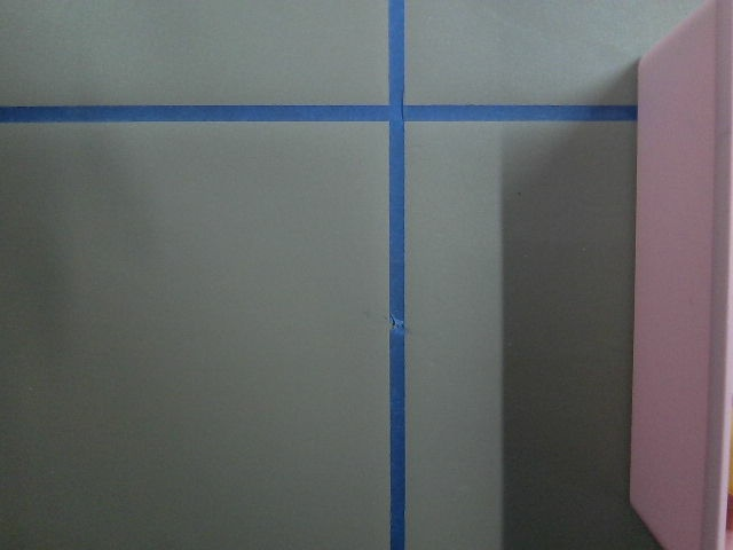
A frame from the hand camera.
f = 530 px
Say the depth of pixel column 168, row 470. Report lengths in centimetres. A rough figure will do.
About 35cm.
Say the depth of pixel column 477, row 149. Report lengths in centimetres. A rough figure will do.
About 34cm.
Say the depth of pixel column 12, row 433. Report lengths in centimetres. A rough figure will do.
About 35cm.
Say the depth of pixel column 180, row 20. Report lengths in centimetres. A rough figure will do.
About 33cm.
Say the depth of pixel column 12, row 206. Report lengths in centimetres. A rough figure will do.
About 34cm.
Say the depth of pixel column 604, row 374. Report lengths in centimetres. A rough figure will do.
About 35cm.
